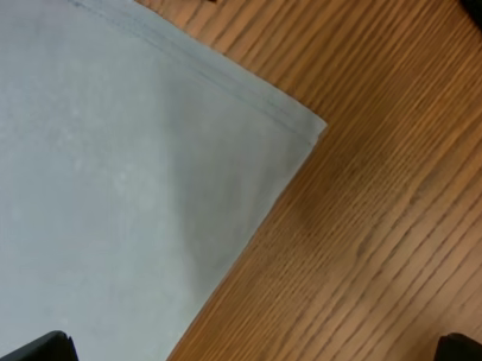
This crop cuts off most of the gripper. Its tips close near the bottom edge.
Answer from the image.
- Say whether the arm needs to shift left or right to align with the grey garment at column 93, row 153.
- Left
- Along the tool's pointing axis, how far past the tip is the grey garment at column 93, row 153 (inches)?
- 5.8 in
